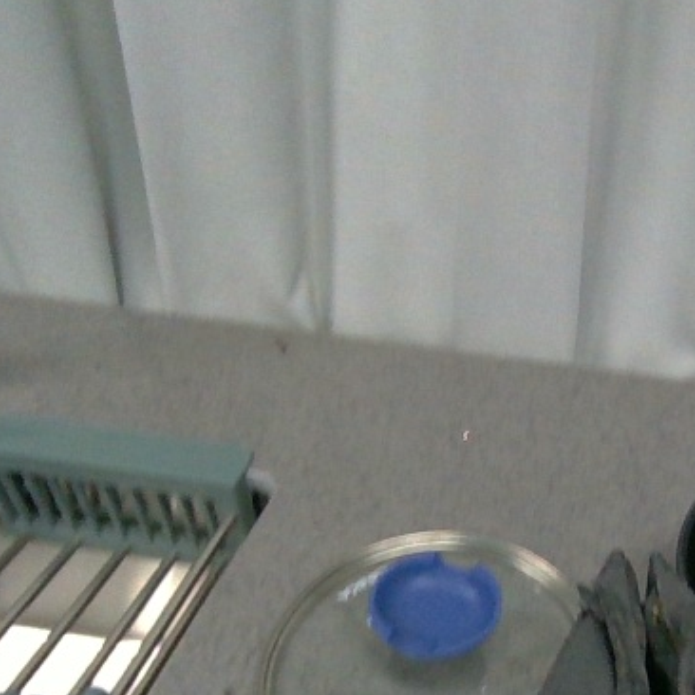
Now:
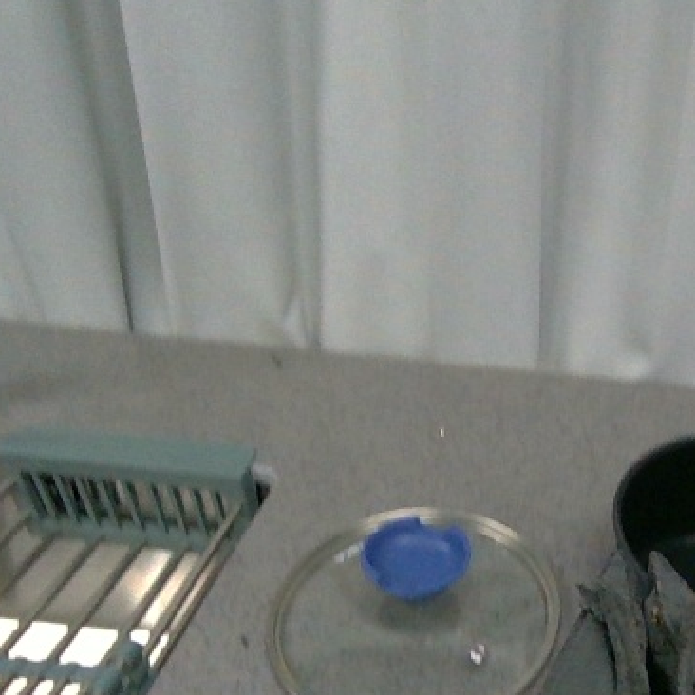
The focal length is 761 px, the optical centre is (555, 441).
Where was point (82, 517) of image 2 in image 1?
[56, 520]
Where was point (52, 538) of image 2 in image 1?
[24, 541]
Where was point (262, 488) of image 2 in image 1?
[259, 498]
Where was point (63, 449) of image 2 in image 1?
[34, 444]
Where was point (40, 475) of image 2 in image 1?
[9, 474]
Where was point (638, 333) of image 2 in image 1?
[691, 326]
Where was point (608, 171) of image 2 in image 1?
[668, 139]
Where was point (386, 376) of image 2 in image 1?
[403, 367]
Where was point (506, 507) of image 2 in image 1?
[538, 531]
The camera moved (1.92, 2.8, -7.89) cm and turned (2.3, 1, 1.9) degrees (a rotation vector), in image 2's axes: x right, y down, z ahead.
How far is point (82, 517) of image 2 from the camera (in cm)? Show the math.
Same point in image 1: (56, 520)
Lens distortion: too large to triangulate
Estimated depth ≈ 60.6 cm
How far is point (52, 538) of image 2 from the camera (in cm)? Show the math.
Same point in image 1: (24, 541)
Lens distortion: too large to triangulate
Estimated depth ≈ 58.5 cm
